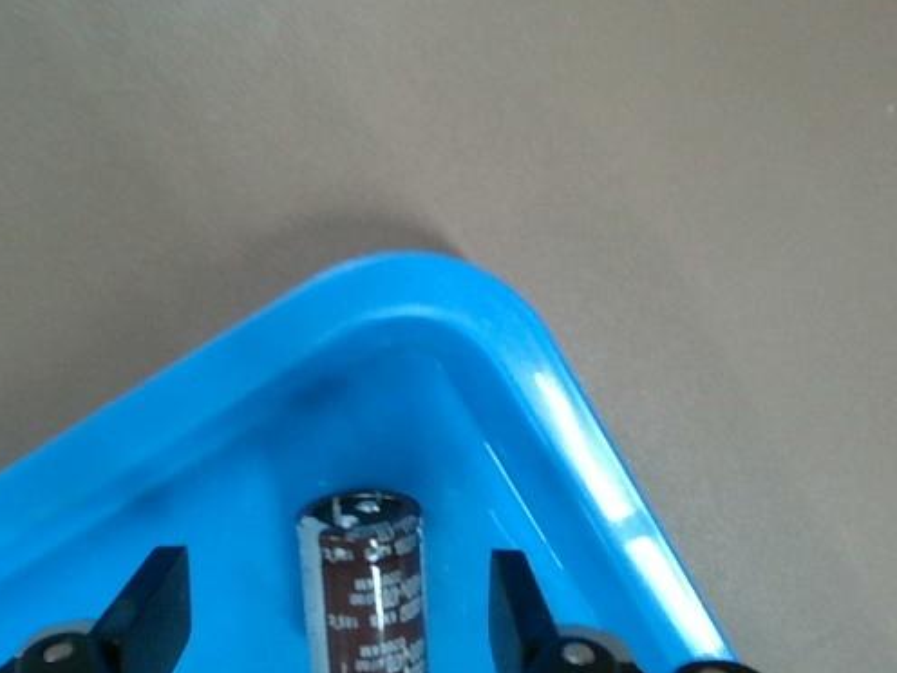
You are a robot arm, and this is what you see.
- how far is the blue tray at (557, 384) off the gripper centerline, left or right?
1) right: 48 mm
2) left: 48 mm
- 1) right: 48 mm
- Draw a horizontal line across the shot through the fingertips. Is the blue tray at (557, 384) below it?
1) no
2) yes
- 1) no
